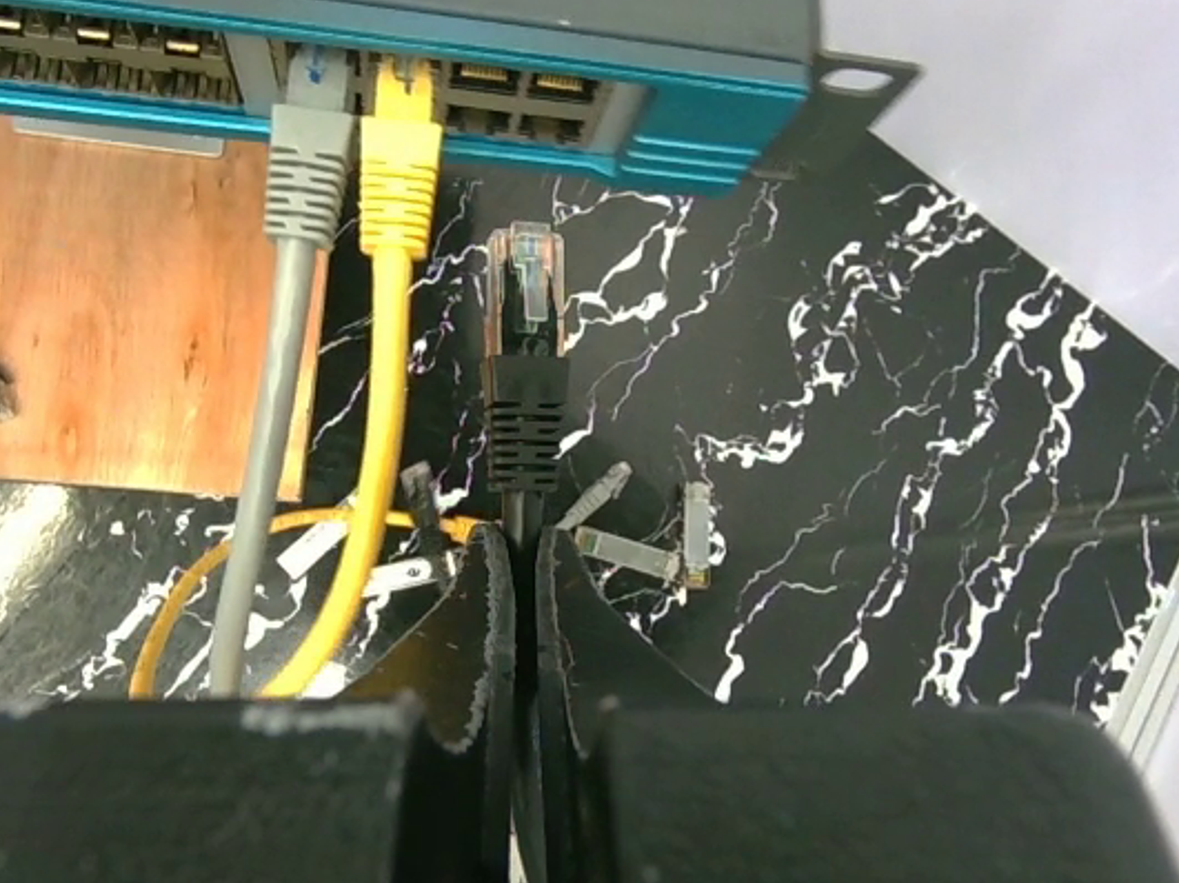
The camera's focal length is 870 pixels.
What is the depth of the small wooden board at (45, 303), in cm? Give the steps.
Actual size: about 16.8 cm
Edge pixels: (28, 480), (61, 142)
Size in the image = sqrt((61 - 28)^2 + (480 - 142)^2) = 340 px
Distance from the camera = focal length * actual size / size in the image = 870 * 16.8 / 340 = 43.0 cm
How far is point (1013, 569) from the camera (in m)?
0.502
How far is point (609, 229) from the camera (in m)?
0.491
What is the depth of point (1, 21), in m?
0.142
